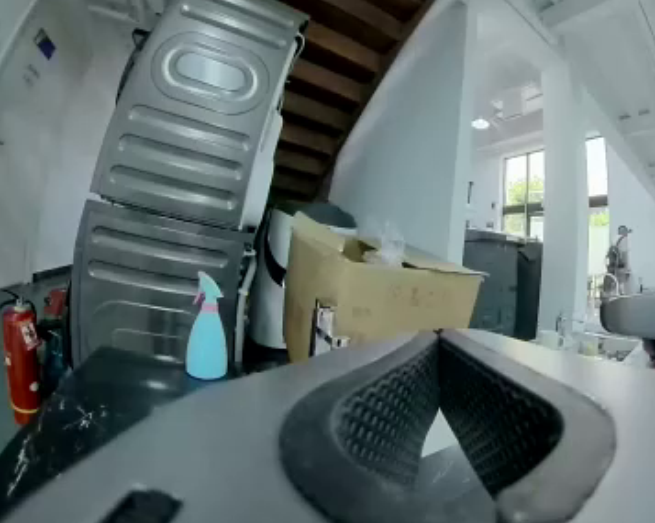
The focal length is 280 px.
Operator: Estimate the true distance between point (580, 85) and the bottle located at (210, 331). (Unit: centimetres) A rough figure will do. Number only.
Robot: 247
